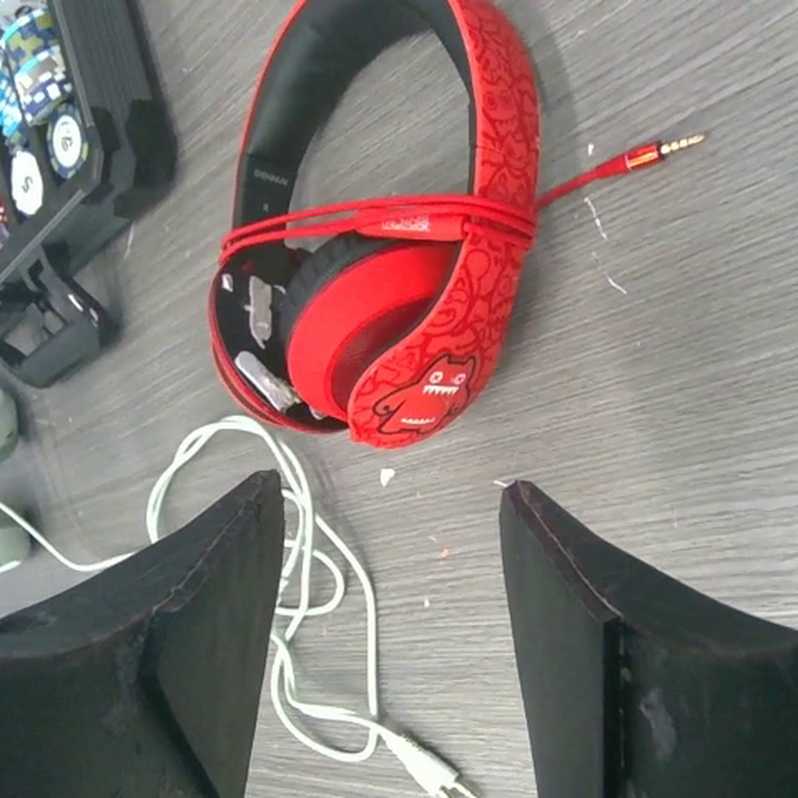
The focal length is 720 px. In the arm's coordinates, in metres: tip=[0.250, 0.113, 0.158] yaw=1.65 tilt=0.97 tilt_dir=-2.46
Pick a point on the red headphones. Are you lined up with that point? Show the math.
Red headphones: pixel (361, 325)
Going straight down, the gripper lands at: (654, 417)
Gap right in the image ~ -0.071 m
Gap up in the image ~ 0.034 m
Image right, in the arm's axes = (cos(yaw), sin(yaw)) = (cos(1.65), sin(1.65)) = (-0.079, 0.997)
Image up, in the arm's axes = (-sin(yaw), cos(yaw)) = (-0.997, -0.079)
Move = gap right * image right + gap up * image up = -0.071 * (-0.079, 0.997) + 0.034 * (-0.997, -0.079) = (-0.028, -0.073) m
New position = tip + move = (0.250, 0.113) + (-0.028, -0.073) = (0.222, 0.040) m
Length of the move = sqrt((-0.028)**2 + (-0.073)**2) = 0.078 m
Lined up (within 0.02 m)? 0.078 >= 0.02, so no
